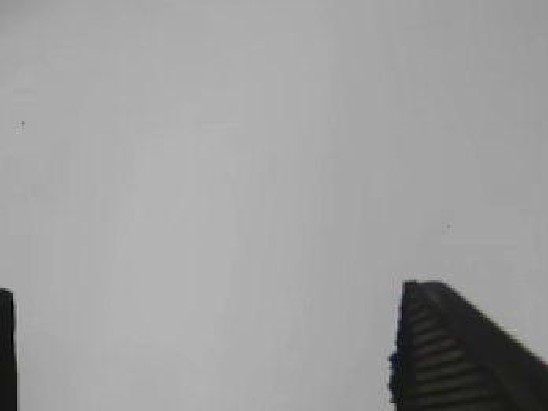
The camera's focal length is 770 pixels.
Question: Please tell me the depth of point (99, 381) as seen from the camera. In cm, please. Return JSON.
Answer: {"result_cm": 35.0}

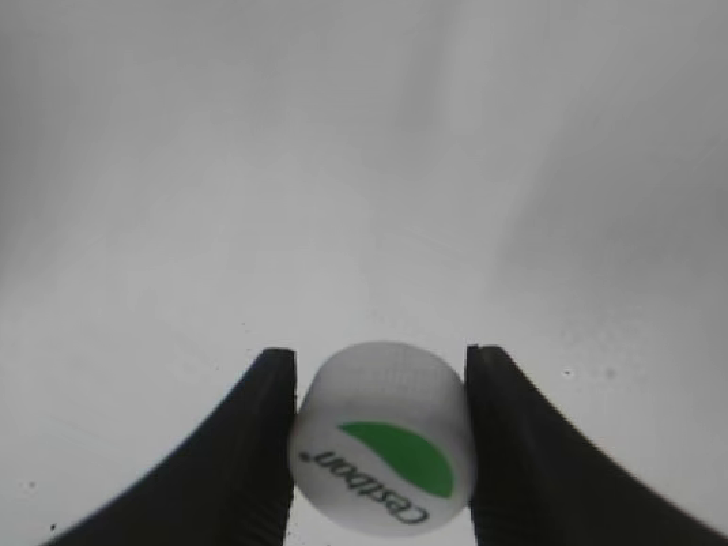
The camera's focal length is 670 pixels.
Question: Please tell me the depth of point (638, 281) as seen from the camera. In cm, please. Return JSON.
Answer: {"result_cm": 14.0}

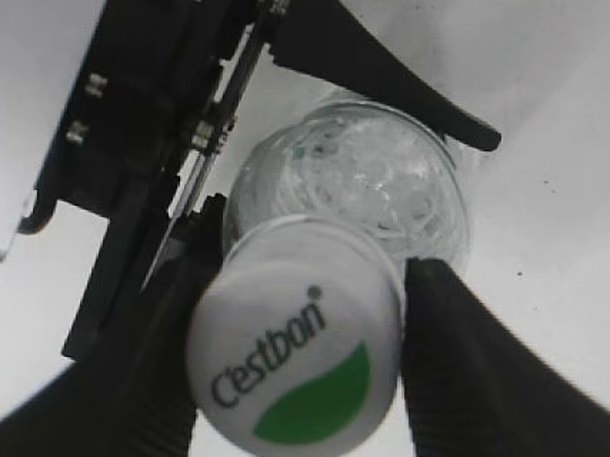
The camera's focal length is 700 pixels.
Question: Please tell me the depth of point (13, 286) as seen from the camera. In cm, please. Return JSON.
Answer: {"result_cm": 30.8}

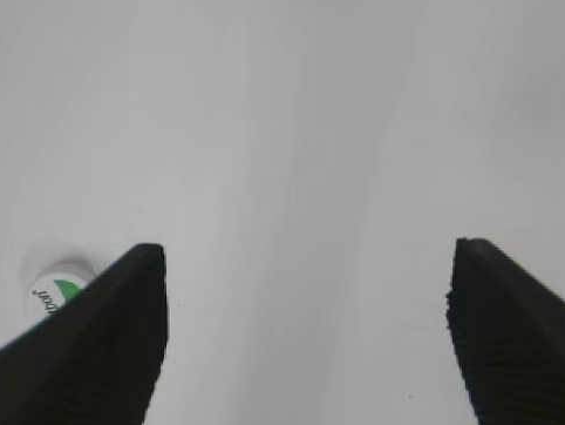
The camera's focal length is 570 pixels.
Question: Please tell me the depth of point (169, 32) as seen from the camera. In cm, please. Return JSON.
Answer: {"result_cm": 24.0}

